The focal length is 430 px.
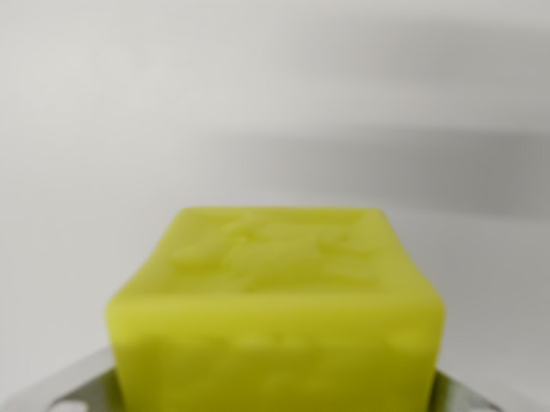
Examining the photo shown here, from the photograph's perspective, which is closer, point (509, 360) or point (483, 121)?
point (483, 121)

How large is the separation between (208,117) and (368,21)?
0.124m

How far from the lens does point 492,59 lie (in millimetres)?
287

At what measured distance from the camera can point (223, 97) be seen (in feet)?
0.987

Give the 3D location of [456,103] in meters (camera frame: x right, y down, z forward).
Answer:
(0.118, -0.070, 0.296)

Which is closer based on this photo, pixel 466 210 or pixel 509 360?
pixel 466 210

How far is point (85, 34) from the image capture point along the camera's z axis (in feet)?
0.959

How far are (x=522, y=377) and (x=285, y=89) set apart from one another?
0.291 m

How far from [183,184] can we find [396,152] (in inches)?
6.08

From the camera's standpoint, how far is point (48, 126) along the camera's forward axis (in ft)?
1.014

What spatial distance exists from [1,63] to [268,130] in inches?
7.39

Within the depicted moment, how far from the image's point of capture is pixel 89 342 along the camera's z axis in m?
0.353

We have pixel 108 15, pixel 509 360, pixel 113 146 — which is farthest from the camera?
pixel 509 360

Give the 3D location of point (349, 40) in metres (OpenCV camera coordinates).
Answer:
(0.045, -0.110, 0.288)

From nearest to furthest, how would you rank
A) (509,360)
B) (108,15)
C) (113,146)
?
(108,15)
(113,146)
(509,360)

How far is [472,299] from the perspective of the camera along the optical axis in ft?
1.092

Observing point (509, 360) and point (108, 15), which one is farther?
point (509, 360)

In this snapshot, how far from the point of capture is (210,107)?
0.994ft

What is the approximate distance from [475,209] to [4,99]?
341mm

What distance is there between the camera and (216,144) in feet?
1.016

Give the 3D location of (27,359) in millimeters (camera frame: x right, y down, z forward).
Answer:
(-206, 123, 355)

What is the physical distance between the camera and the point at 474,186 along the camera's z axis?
31.0 cm

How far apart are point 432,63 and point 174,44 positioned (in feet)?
0.565
